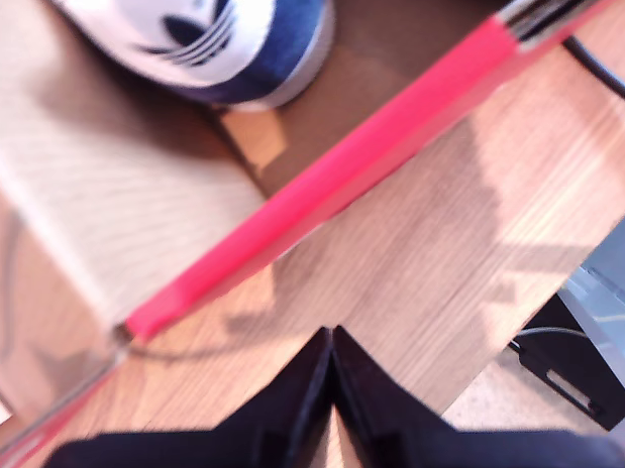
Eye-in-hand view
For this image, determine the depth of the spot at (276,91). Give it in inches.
~6.2 in.

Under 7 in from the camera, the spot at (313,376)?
Yes.

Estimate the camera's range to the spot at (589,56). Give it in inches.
~6.1 in.

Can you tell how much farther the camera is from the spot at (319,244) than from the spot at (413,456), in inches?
~5.5 in.

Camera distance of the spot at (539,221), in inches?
~6.7 in.

